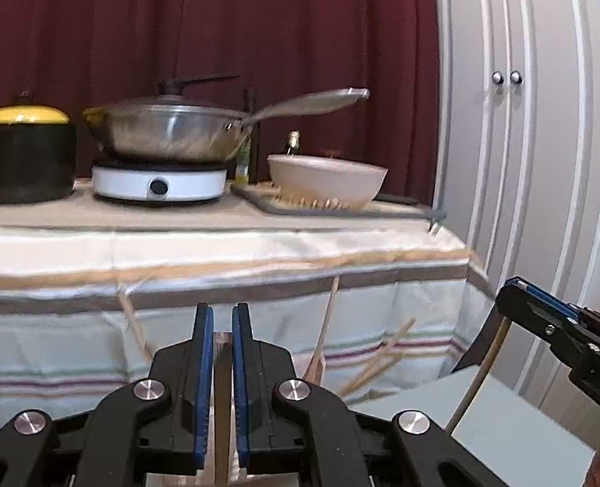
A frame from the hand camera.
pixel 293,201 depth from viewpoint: 0.686 metres
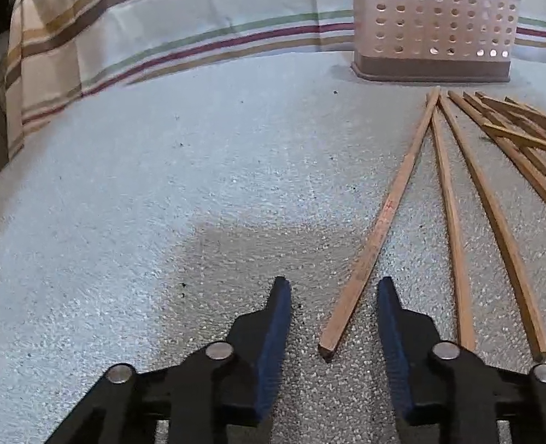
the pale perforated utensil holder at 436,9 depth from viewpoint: 0.246 metres
